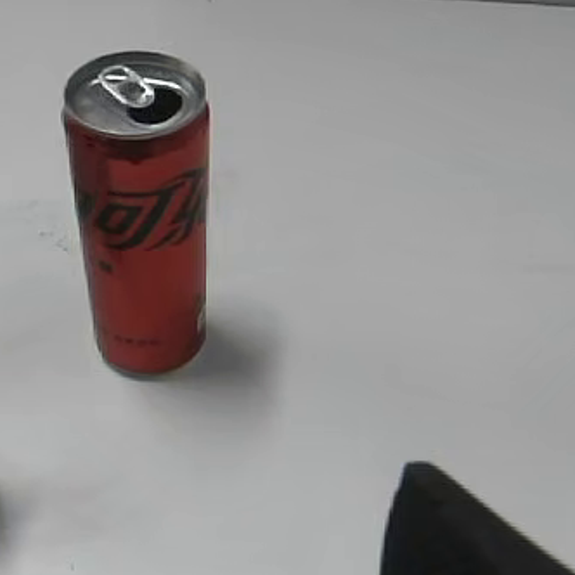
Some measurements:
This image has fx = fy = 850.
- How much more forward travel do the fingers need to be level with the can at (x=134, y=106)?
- ~215mm
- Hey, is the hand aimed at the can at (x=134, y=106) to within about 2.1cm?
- No
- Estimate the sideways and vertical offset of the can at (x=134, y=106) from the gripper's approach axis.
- 10mm left, 31mm up
